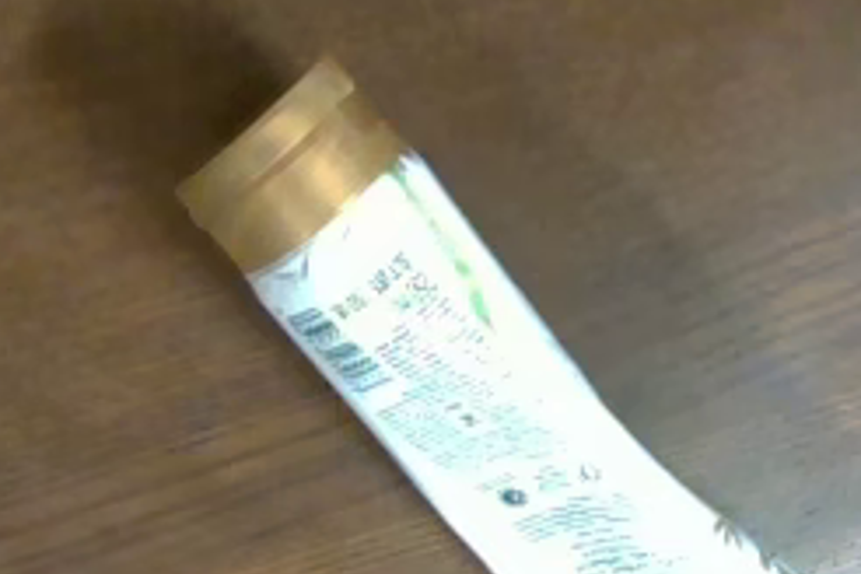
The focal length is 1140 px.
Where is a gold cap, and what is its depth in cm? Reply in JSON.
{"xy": [316, 152], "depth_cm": 23.9}
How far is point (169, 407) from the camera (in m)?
0.29
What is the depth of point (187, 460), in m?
0.29
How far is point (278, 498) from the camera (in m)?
0.29
